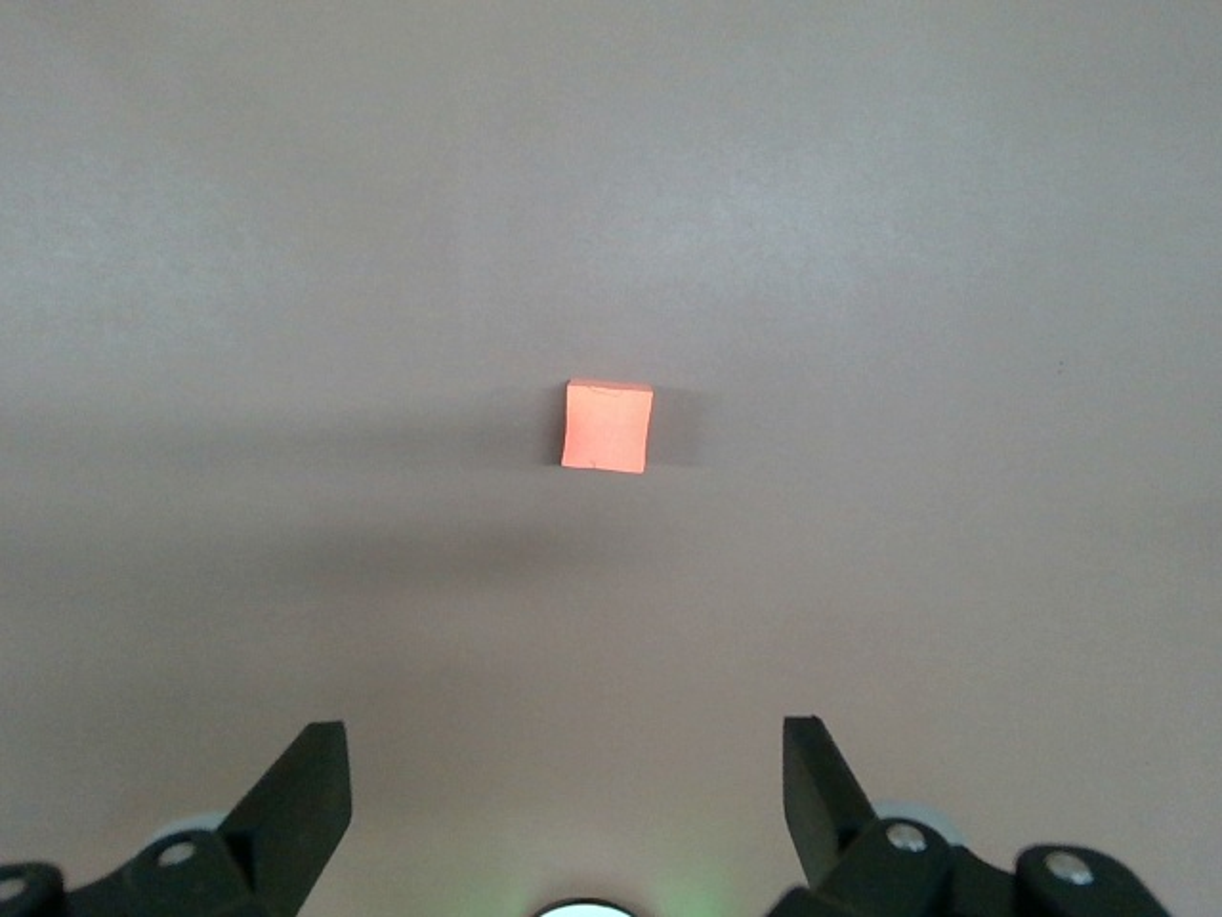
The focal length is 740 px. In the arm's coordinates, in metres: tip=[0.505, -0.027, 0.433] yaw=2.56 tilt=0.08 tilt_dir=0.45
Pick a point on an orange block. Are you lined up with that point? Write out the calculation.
Orange block: at (608, 411)
Spot straight below the gripper: (618, 445)
Offset right in the picture ≈ -0.007 m
Offset up in the picture ≈ 0.025 m
Picture right, in the arm's axes = (cos(yaw), sin(yaw)) = (cos(2.56), sin(2.56)) = (-0.836, 0.549)
Picture up, in the arm's axes = (-sin(yaw), cos(yaw)) = (-0.549, -0.836)
Move = offset right · picture right + offset up · picture up = -0.007 · (-0.836, 0.549) + 0.025 · (-0.549, -0.836) = (-0.008, -0.025) m
New position = tip + move = (0.505, -0.027) + (-0.008, -0.025) = (0.497, -0.052) m
Distance to move = √((-0.008)² + (-0.025)²) = 0.026 m
Lined up (within 0.02 m)? 0.026 ≥ 0.02, so no
